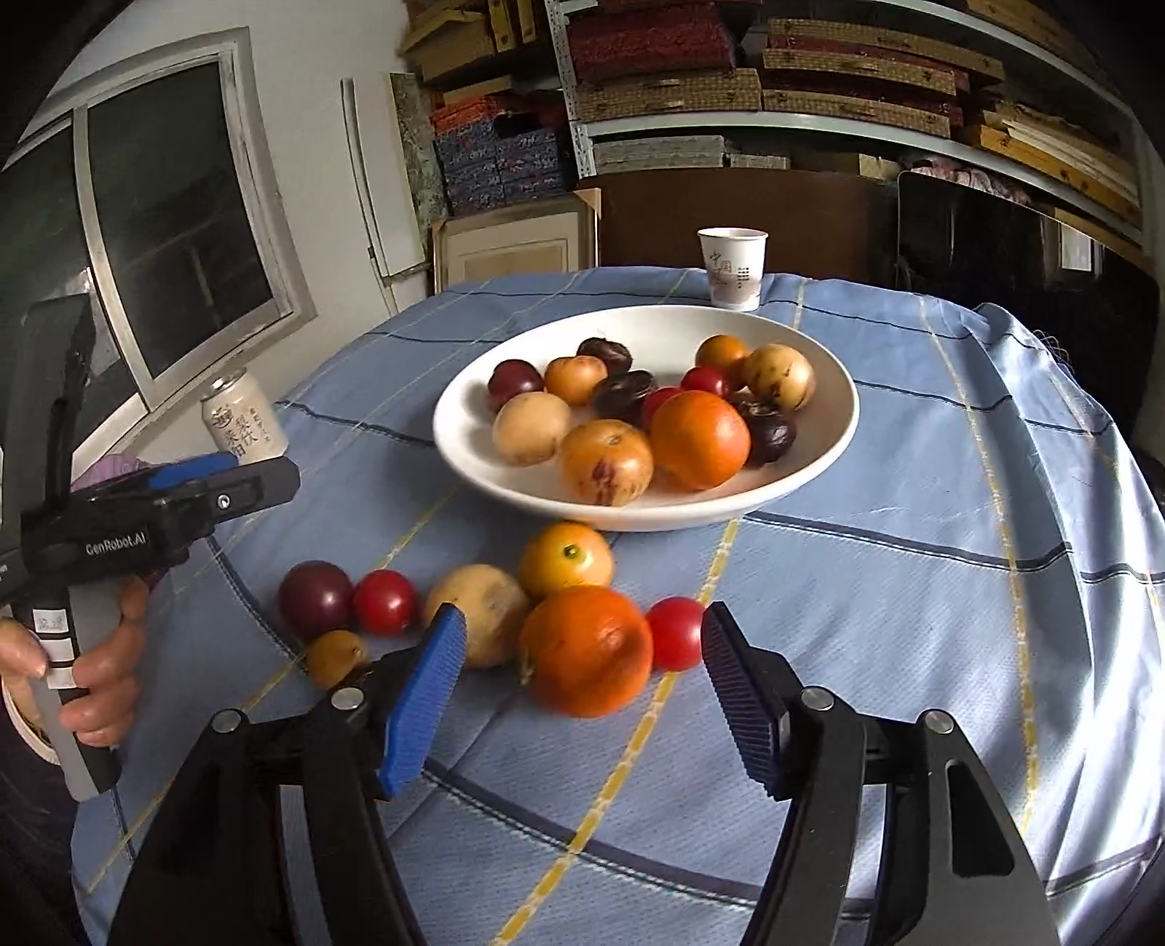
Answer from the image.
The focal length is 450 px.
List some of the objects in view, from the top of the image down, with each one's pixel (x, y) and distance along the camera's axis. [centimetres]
1. wooden picture frame: [556, 234]; 121.6 cm
2. white paper cup: [734, 257]; 38.4 cm
3. white oval plate: [663, 340]; 34.8 cm
4. orange fruit: [725, 353]; 26.3 cm
5. dark purple fruit: [617, 359]; 29.7 cm
6. dark purple fruit: [510, 378]; 27.3 cm
7. red cherry tomato: [709, 379]; 25.0 cm
8. dark purple fruit: [622, 396]; 25.7 cm
9. dark purple fruit: [772, 433]; 21.4 cm
10. orange fruit: [697, 437]; 18.8 cm
11. orange fruit: [609, 463]; 19.0 cm
12. orange fruit: [563, 556]; 16.3 cm
13. red cherry tomato: [385, 601]; 17.5 cm
14. red cherry tomato: [674, 623]; 14.9 cm
15. orange fruit: [585, 652]; 12.9 cm
16. orange fruit: [332, 656]; 15.8 cm

